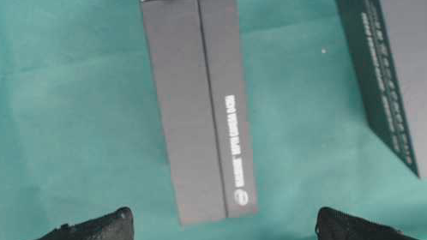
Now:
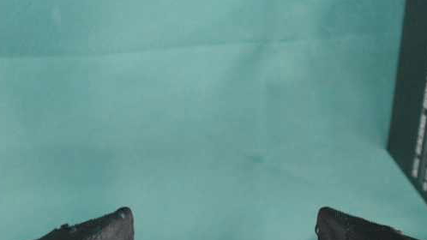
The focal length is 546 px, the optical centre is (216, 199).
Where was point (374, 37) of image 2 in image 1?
[123, 58]
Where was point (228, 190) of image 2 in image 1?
[16, 226]
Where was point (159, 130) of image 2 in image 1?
out of view
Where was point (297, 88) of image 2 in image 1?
[58, 117]
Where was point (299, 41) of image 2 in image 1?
[45, 71]
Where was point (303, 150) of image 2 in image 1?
[84, 177]
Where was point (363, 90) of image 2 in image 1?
[128, 111]
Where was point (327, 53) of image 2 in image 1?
[79, 79]
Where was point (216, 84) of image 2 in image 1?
out of view
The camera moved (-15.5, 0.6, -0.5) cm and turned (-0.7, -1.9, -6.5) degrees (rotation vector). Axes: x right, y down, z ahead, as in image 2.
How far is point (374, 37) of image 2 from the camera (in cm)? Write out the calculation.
In image 1: (123, 58)
Lens distortion: small
Without the rotation = (123, 58) rotated by (0.7, 1.9, 6.5) degrees = (158, 43)
Shift in x = 158 - 374 = -216 px
Pixels from centre = 158 - 216 = -58 px
Depth = (focal length · move right - pixels from centre · move ahead) / shift = (546 · (-15.5) - (-58) · (-0.5)) / (-216) = (-8463 - 29) / (-216) = -8492 / (-216) = 39.3 cm
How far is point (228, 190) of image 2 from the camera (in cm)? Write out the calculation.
In image 1: (16, 226)
Lens distortion: small
Without the rotation = (16, 226) rotated by (0.7, 1.9, 6.5) degrees = (35, 198)
Shift in x = 35 - 228 = -193 px
Pixels from centre = 35 - 216 = -181 px
Depth = (focal length · move right - pixels from centre · move ahead) / shift = (546 · (-15.5) - (-181) · (-0.5)) / (-193) = (-8463 - 90.5) / (-193) = -8553.5 / (-193) = 44.3 cm
